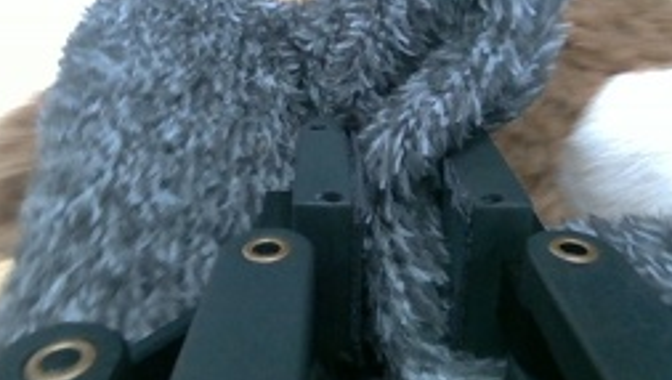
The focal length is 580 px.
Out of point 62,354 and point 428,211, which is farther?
point 428,211

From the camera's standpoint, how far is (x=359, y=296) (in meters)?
0.092

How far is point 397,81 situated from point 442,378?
5.7cm

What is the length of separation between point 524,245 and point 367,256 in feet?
0.081

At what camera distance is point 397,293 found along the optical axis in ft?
0.296

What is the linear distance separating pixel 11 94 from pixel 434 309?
268 millimetres

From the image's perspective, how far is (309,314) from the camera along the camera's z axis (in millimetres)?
67

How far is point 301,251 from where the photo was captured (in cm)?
7.8

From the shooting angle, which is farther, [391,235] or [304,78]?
[304,78]

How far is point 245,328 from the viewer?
0.065 meters

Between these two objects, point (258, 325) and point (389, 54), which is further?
point (389, 54)

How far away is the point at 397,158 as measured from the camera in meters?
0.096

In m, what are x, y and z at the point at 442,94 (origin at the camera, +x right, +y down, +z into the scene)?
(0.018, -0.017, 0.099)

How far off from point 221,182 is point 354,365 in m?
0.049

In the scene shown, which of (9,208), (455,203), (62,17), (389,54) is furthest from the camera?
(62,17)

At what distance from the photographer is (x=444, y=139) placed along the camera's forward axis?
0.097m

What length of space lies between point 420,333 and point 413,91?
0.042 metres

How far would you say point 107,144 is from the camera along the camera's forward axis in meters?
0.133

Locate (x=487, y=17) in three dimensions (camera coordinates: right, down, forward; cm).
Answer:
(2.7, -3.1, 10.2)

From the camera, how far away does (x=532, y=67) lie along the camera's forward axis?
0.101 meters

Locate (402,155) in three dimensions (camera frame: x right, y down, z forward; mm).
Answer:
(11, -6, 96)

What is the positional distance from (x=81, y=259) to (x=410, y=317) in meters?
0.069

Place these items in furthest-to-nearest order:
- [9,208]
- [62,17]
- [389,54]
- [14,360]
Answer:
[62,17], [9,208], [389,54], [14,360]
